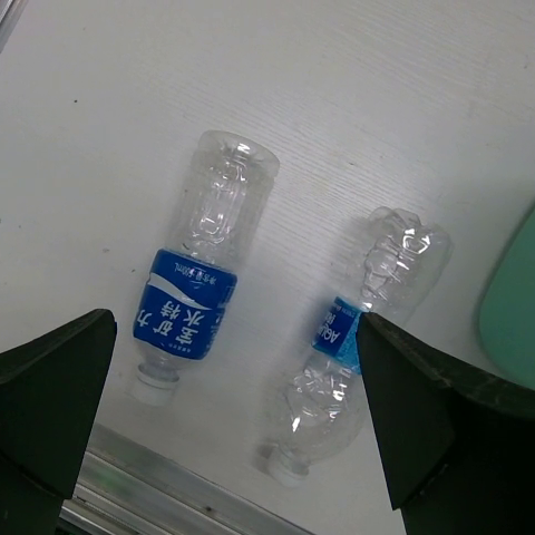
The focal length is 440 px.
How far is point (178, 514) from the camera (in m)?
0.37
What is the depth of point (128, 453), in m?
0.37
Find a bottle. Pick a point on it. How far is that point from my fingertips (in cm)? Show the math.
Where the fingertips would meet: pixel (233, 321), depth ≈ 14.9 cm
Bottle: pixel (188, 287), depth ≈ 30.7 cm
Forward = object depth - fingertip depth = 30.7 - 14.9 = 15.8 cm
Right of the fingertips ≈ -3.7 cm
Down from the fingertips ≈ -0.6 cm
Total distance = sqrt(forward^2 + right^2 + down^2) = sqrt(15.8^2 + (-3.7)^2 + (-0.6)^2) = 16.2 cm
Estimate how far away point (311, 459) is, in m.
0.36
